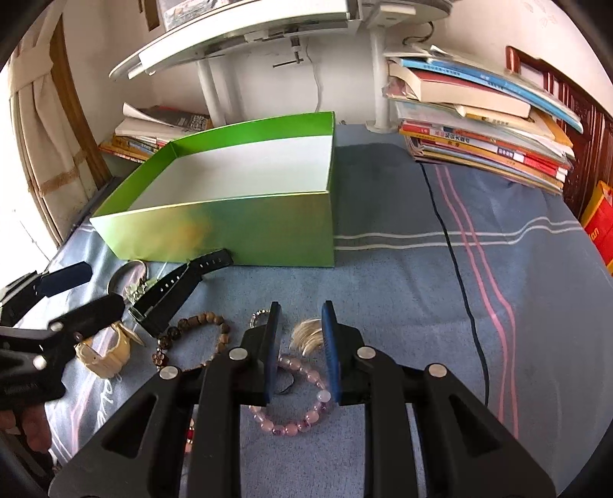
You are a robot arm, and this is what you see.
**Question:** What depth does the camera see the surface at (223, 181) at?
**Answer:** About 31.3 cm

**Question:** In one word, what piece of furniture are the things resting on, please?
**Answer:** Table

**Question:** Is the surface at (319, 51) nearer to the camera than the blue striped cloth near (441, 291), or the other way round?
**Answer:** The blue striped cloth near (441, 291)

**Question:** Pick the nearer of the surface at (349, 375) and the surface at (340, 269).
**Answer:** The surface at (349, 375)

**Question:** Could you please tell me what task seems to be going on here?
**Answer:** A gripper seems to be picking up bracelets and other small accessories, perhaps to put them in a box.

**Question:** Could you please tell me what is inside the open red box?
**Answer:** The open box is green, and no contents are visible.

